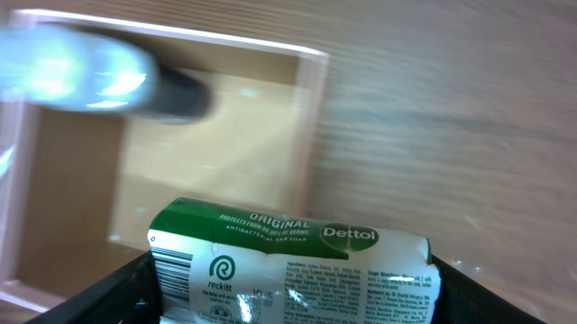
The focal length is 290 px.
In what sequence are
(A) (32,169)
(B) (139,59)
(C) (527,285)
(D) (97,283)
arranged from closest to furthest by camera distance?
(D) (97,283), (B) (139,59), (A) (32,169), (C) (527,285)

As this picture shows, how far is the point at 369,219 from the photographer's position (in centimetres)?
24.8

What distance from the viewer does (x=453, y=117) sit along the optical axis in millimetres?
234

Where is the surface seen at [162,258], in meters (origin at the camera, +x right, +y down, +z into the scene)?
(-0.035, 0.028, 0.084)

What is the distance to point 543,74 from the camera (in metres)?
0.222

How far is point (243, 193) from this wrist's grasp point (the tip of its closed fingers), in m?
0.175

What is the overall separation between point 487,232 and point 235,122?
0.228 meters

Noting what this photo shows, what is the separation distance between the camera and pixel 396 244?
79 millimetres

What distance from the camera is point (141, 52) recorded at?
166mm

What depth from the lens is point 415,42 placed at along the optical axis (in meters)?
0.237

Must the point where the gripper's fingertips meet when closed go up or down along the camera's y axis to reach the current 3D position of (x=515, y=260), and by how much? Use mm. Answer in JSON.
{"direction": "down", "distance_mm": 44}

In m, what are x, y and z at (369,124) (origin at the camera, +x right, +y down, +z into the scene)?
(0.070, -0.030, 0.246)

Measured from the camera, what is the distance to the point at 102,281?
0.070 meters

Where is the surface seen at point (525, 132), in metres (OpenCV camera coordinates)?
(0.186, -0.022, 0.225)

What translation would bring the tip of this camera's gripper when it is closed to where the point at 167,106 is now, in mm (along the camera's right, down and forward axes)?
(-85, -74, 115)

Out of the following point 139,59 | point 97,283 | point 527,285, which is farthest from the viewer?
point 527,285

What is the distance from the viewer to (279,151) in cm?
25.9

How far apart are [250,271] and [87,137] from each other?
0.216 meters

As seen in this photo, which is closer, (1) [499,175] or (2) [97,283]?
(2) [97,283]

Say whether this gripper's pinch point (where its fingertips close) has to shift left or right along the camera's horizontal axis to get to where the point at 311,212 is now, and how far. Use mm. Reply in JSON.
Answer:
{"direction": "right", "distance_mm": 23}

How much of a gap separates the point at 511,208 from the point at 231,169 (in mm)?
233

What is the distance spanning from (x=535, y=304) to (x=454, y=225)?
84 mm

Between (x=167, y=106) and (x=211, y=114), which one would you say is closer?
(x=167, y=106)

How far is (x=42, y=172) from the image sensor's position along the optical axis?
200mm

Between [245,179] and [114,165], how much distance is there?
122 mm

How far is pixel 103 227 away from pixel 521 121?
1.220 feet
